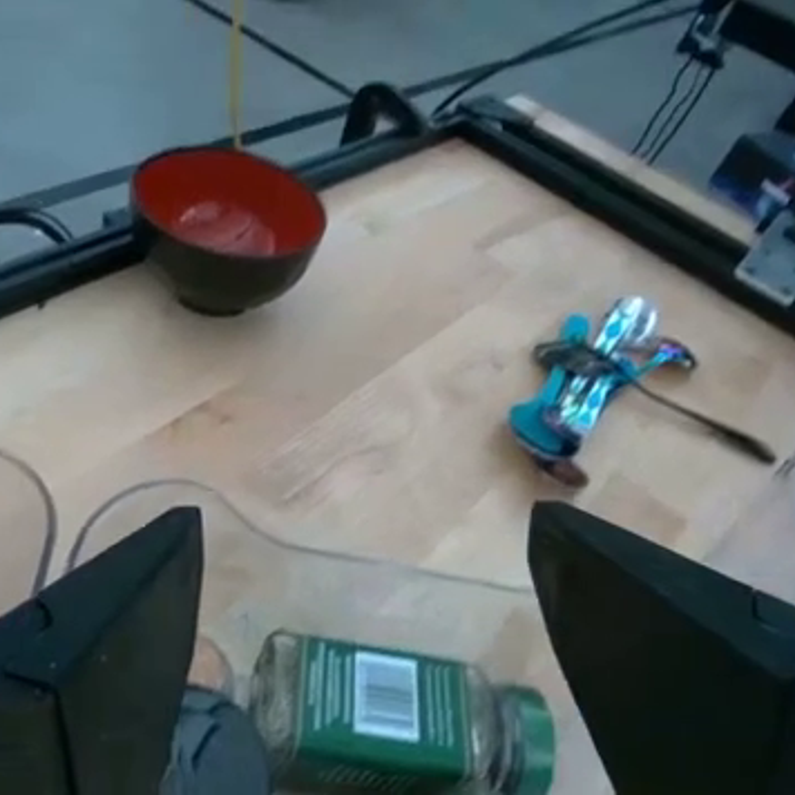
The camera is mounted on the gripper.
If I push the red bowl @ 231,217 from its left side, will it move away from the centre or toward the centre of the photo?
a) toward the centre
b) away from the centre
Answer:
a)
Pulling the red bowl @ 231,217 to centre it in the picture: is the leading edge its right or left side?
a) left
b) right
Answer:
b)
